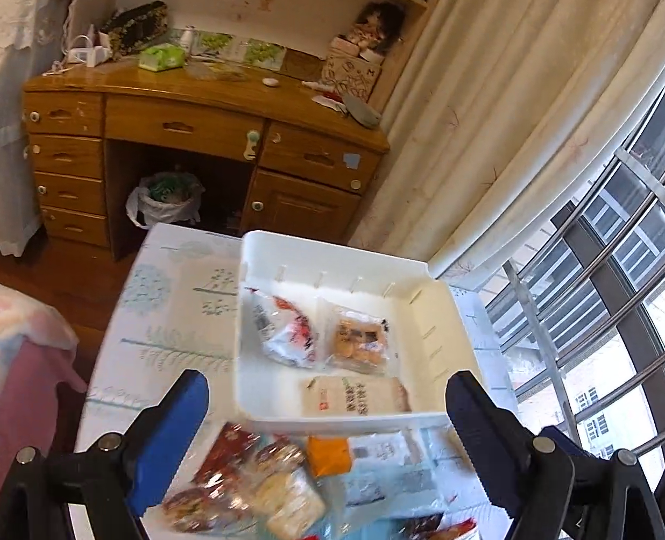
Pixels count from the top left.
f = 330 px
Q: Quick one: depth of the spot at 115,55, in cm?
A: It's about 78.1 cm away.
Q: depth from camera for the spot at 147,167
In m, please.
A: Close to 1.140 m.
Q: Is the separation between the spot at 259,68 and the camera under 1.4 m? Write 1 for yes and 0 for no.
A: 1
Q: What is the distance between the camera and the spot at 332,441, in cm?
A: Its depth is about 31.3 cm.
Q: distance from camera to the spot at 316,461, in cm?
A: About 29.4 cm.
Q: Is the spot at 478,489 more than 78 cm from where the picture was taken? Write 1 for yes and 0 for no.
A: 0
